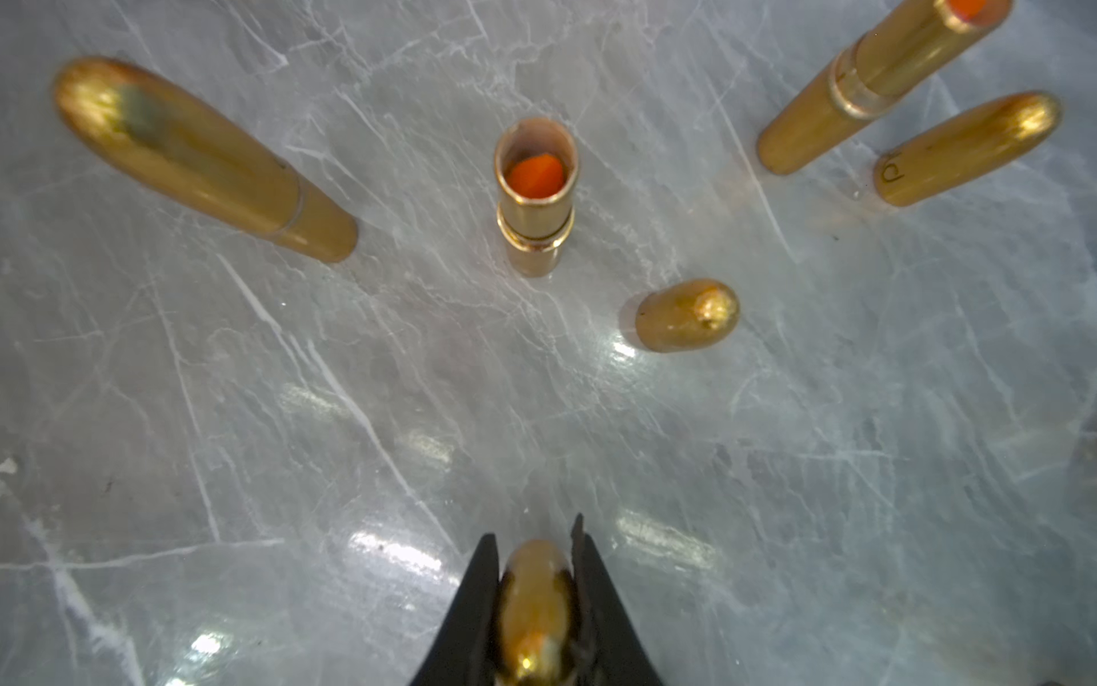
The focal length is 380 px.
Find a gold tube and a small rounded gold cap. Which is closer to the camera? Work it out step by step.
Gold tube: at (157, 134), depth ~ 6.3 cm
Small rounded gold cap: at (687, 318), depth ~ 9.8 cm
Compare the depths: 6.3 < 9.8
Closer to the camera: gold tube
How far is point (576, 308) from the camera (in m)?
0.130
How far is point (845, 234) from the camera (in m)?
0.133
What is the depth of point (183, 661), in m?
0.123
